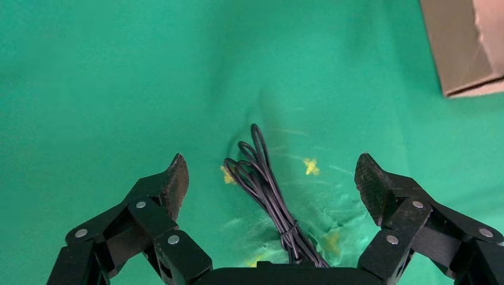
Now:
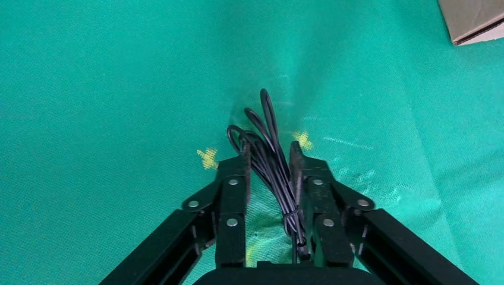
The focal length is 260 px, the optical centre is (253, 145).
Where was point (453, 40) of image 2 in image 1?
[444, 93]
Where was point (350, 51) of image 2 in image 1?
[357, 94]
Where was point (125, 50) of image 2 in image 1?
[168, 75]
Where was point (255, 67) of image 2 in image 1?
[276, 100]
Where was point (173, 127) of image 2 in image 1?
[202, 144]
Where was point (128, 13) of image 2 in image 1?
[174, 45]
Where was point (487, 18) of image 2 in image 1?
[471, 79]
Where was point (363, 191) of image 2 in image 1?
[361, 216]
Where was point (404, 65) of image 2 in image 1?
[402, 109]
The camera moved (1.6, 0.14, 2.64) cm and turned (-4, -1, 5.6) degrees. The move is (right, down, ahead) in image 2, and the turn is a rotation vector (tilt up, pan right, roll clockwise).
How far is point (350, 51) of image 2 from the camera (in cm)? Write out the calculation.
Same point in image 1: (357, 94)
Lens distortion: small
Without the rotation = (357, 94) rotated by (4, 1, -5.6) degrees = (358, 64)
Shift in y = 64 - 51 = 13 px
Pixels from centre = 64 - 145 = -81 px
Depth = (focal length × move down - pixels from centre × move ahead) / shift = (260 × 0.14 - (-81) × 2.64) / 13 = (36.4 - (-213.84)) / 13 = 250.24 / 13 = 19.2 cm
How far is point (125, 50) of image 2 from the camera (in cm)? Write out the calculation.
Same point in image 1: (168, 75)
Lens distortion: small
Without the rotation = (168, 75) rotated by (4, 1, -5.6) degrees = (164, 64)
Shift in x = 164 - 125 = 39 px
Pixels from centre = 164 - 253 = -89 px
Depth = (focal length × move right - pixels from centre × move ahead) / shift = (260 × 1.6 - (-89) × 2.64) / 39 = (416 - (-234.96)) / 39 = 650.96 / 39 = 16.7 cm
